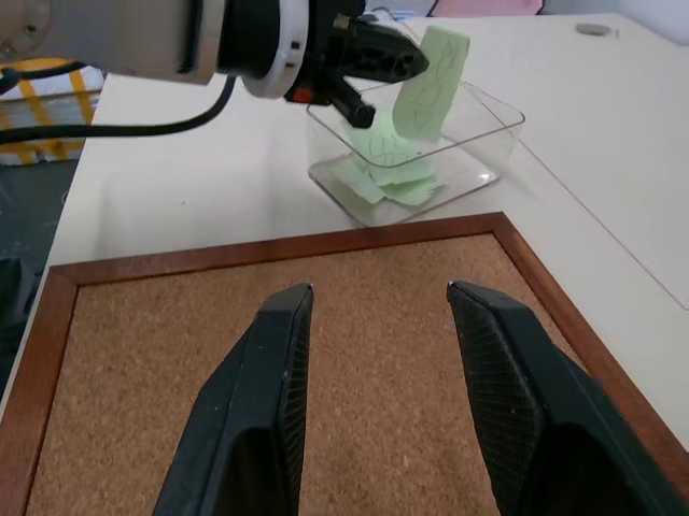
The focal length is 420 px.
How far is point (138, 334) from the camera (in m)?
0.224
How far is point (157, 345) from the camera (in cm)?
22.0
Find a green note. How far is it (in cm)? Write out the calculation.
Pixel: (426, 96)
Edges: (410, 138), (451, 31)
Size in the image = √((451 − 410)² + (138 − 31)²) = 115 px
True size ≈ 7.7 cm
Depth = focal length × true size ÷ size in the image = 420 × 7.7 ÷ 115 = 28.1 cm
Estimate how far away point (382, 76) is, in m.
0.255
